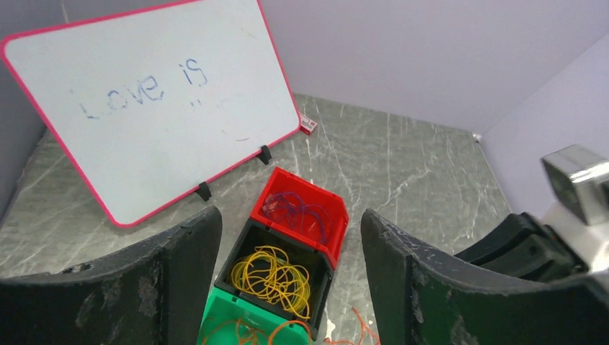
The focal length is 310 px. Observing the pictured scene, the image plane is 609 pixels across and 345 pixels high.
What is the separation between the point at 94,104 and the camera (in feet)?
1.49

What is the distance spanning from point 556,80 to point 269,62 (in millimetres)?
802

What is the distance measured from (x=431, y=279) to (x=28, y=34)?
0.55 meters

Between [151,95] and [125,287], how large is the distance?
506mm

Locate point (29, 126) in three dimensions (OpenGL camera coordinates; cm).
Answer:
(-46.5, 8.2, -51.9)

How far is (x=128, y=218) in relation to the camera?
494mm

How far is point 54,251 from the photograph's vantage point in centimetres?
45.6

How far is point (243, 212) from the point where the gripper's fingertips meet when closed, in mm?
462

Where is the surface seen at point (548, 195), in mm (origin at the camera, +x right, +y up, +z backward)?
(668, -56, -837)

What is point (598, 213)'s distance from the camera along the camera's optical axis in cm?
18.7

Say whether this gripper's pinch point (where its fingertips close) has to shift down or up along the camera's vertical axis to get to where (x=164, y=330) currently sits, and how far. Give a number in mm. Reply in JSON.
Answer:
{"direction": "down", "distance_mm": 27}

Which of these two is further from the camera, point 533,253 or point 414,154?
point 414,154

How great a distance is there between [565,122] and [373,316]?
0.74 meters

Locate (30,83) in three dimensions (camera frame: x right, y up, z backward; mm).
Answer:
(-363, 121, -407)

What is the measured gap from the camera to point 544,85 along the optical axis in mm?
880

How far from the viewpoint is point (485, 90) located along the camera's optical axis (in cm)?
89.1

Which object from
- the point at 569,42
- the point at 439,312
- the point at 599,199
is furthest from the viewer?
the point at 569,42

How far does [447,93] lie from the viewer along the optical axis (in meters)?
0.89

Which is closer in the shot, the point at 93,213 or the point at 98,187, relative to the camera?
the point at 98,187

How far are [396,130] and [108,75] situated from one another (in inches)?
28.07

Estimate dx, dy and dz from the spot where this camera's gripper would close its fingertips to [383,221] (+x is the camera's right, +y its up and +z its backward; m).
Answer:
(0.037, -0.001, 0.030)

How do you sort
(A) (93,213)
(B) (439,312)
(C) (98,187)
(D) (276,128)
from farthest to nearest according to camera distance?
1. (D) (276,128)
2. (A) (93,213)
3. (C) (98,187)
4. (B) (439,312)

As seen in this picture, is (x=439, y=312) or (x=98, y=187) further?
(x=98, y=187)

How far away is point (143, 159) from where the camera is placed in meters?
0.50

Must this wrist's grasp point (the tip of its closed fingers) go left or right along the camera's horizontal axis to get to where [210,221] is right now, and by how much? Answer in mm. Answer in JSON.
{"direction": "left", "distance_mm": 33}

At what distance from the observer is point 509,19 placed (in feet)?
2.36

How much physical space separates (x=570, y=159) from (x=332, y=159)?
1.828 feet
